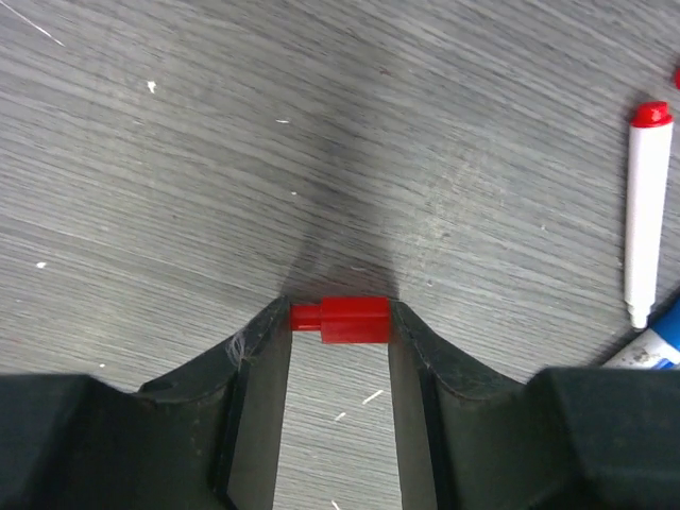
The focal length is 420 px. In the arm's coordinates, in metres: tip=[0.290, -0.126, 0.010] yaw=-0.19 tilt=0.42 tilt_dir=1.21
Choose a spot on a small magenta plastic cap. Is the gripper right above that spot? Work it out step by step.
Small magenta plastic cap: at (343, 319)
Going straight down, the gripper lands at: (334, 304)
Offset right in the image ≈ 0.003 m
Offset up in the image ≈ 0.002 m
Image right, in the arm's axes = (cos(yaw), sin(yaw)) = (cos(-0.19), sin(-0.19)) = (0.982, -0.189)
Image up, in the arm's axes = (-sin(yaw), cos(yaw)) = (0.189, 0.982)
Move = offset right × image right + offset up × image up = 0.003 × (0.982, -0.189) + 0.002 × (0.189, 0.982) = (0.003, 0.001) m
Target = tip + move = (0.290, -0.126) + (0.003, 0.001) = (0.293, -0.125) m
Length of the move = √(0.003² + 0.001²) = 0.003 m
Lined up (within 0.02 m)? 0.003 < 0.02, so yes
